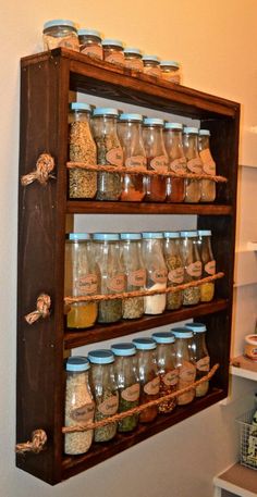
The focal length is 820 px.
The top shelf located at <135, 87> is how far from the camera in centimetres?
153

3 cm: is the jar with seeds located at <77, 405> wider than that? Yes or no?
Yes.

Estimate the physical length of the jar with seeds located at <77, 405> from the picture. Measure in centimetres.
18

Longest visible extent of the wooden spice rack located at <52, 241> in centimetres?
73

